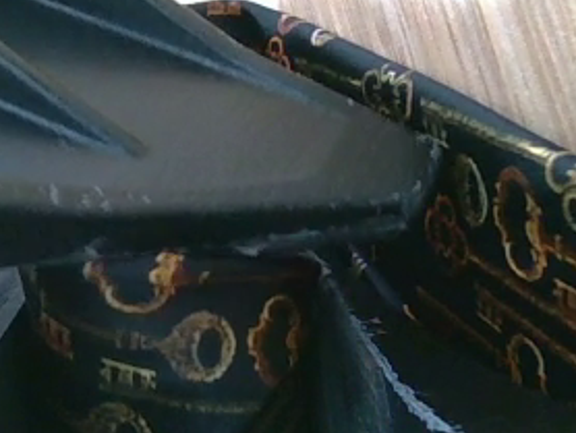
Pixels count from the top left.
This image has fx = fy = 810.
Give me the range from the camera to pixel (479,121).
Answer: Somewhere near 0.100 m.
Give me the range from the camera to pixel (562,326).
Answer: Somewhere near 0.096 m.
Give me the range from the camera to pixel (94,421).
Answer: Somewhere near 0.103 m.
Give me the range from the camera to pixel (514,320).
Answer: Somewhere near 0.104 m.
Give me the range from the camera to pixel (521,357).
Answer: Somewhere near 0.105 m.
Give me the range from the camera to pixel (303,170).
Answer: Somewhere near 0.093 m.
